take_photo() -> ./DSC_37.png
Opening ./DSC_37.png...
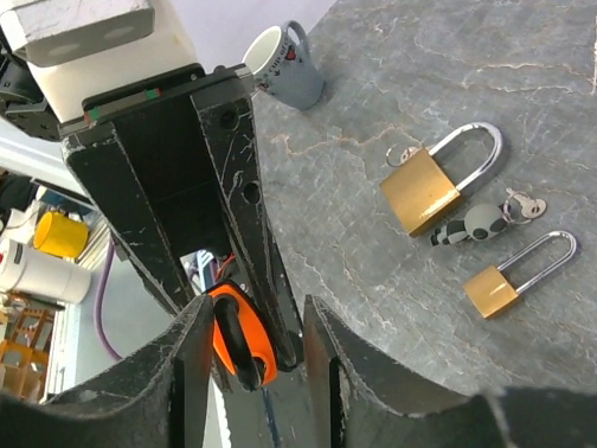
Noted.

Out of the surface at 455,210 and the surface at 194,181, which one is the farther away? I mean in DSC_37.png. The surface at 455,210 is further.
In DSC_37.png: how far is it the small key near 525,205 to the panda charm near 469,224 1.6 in
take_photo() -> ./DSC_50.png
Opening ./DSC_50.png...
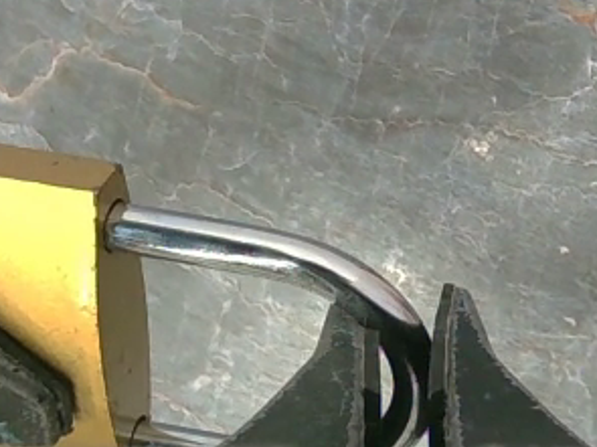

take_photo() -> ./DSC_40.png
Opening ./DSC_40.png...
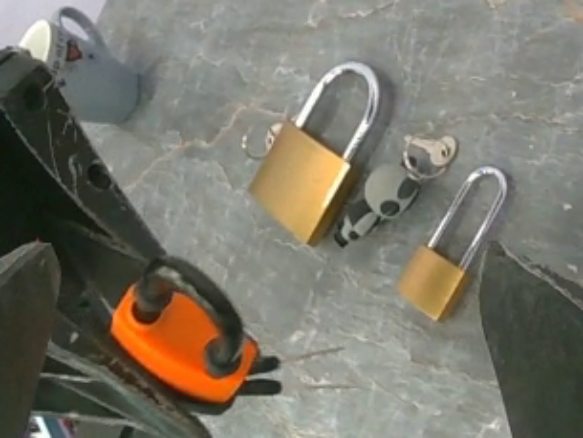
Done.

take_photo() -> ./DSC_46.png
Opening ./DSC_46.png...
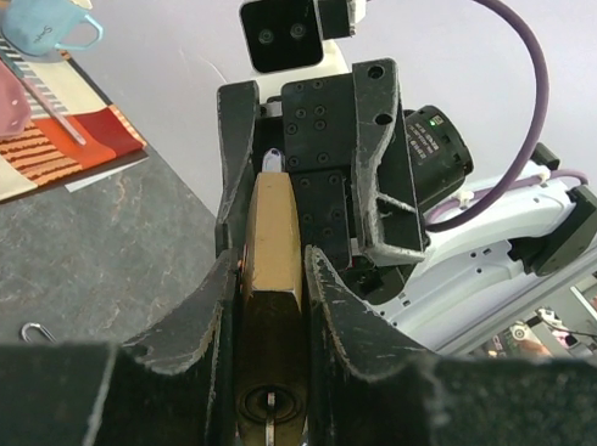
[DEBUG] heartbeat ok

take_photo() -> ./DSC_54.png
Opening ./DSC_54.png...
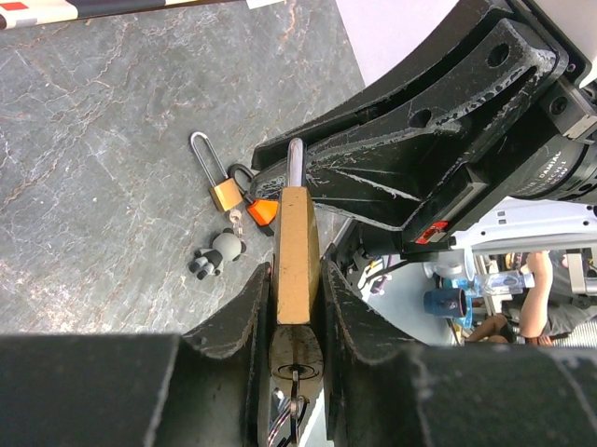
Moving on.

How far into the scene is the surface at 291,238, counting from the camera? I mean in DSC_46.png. That's 4.4 in.
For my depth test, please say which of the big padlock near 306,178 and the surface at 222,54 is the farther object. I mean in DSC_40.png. The surface at 222,54 is more distant.
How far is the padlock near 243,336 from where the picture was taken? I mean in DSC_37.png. Roughly 6.3 in.
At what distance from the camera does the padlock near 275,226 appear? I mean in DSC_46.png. I'd say 4.5 in.
